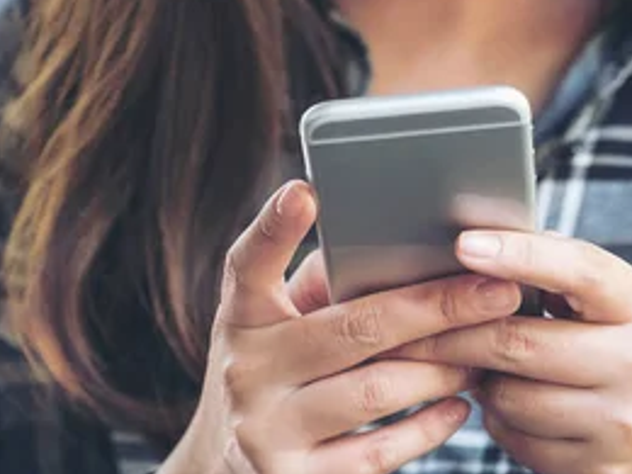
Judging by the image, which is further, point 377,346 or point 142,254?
point 142,254

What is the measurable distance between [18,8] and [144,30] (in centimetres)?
15

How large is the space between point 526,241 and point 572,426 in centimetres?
9

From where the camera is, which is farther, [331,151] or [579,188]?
[579,188]

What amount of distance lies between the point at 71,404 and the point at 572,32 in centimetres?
34

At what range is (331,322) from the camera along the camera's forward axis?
0.52 meters

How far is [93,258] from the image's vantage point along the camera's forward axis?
0.75m

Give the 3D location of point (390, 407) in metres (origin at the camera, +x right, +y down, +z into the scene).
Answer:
(0.03, 0.06, 0.53)

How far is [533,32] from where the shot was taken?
81 cm

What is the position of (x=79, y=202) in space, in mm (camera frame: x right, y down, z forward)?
(-120, -17, 759)

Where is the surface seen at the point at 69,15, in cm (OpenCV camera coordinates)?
(-13, -12, 79)

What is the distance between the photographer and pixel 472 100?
45 cm

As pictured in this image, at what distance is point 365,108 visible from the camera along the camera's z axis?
46 centimetres

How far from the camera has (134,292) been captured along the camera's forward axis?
0.77 metres

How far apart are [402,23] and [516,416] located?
34cm

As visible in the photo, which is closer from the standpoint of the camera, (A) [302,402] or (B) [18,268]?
(A) [302,402]

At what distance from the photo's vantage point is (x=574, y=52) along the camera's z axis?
2.62 feet

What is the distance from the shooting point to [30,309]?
0.76 metres

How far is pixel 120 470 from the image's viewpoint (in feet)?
2.63

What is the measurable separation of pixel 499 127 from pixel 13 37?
18.2 inches
